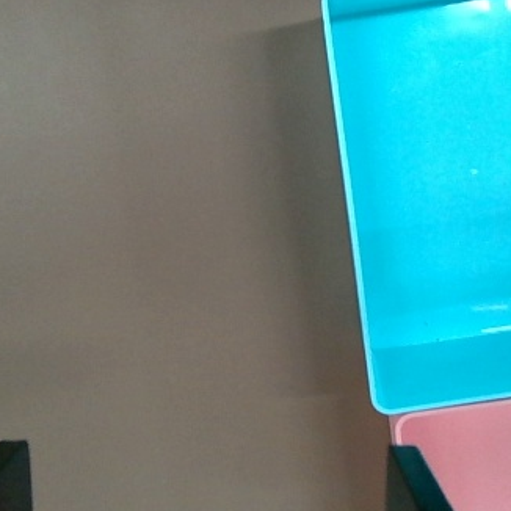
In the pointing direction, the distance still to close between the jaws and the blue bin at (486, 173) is 36.7 centimeters.
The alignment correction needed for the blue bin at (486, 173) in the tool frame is 21.4 centimeters right and 7.3 centimeters up.
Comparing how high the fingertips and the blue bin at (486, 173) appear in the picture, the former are lower.
